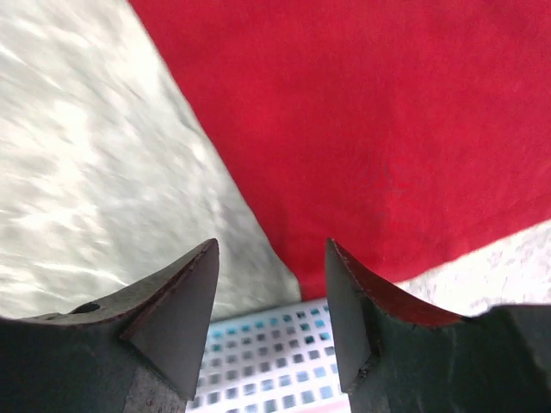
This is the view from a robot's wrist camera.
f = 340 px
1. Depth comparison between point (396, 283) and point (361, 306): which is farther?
point (396, 283)
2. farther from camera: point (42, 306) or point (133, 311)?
point (42, 306)
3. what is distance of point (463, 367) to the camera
0.04 m
